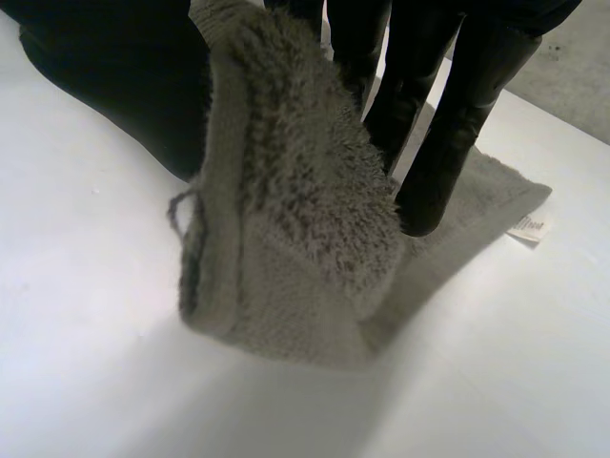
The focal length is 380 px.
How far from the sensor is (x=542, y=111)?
559 millimetres

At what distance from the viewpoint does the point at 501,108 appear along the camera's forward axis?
0.524 metres

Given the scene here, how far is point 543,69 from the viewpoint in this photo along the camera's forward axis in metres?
0.552

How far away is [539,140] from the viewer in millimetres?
471

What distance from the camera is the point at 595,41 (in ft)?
1.654

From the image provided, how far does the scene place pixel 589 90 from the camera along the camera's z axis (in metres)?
0.526

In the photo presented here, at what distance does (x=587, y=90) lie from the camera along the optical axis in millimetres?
528

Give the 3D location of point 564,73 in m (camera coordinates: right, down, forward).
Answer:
(0.380, -0.219, 0.537)

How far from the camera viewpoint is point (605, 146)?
0.519 metres

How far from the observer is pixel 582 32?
509 millimetres

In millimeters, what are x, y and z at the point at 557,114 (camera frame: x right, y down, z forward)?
(385, -167, 560)
